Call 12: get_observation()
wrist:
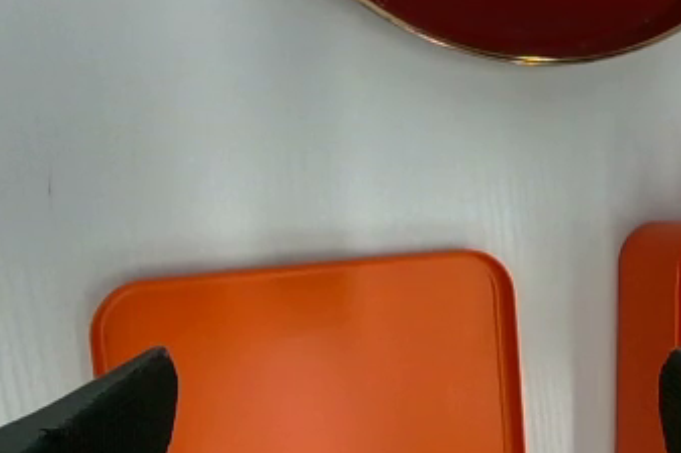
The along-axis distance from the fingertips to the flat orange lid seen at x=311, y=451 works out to 86 millimeters.
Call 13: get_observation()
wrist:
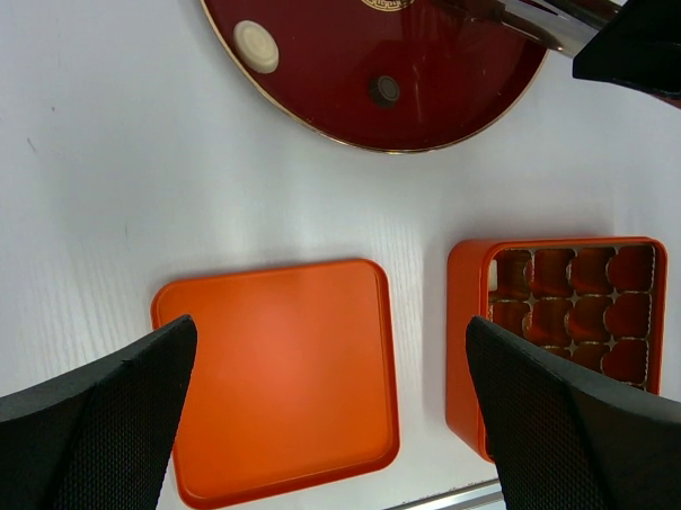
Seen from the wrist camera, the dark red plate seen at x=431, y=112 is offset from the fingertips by 81 millimeters right.
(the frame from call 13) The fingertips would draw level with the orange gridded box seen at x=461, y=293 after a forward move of 141 millimeters.
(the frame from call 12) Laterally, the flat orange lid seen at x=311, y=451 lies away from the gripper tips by 51 millimeters left.
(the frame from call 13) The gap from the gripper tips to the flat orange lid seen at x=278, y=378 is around 226 millimeters.
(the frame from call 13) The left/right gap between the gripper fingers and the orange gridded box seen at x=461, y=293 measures 106 millimeters right.
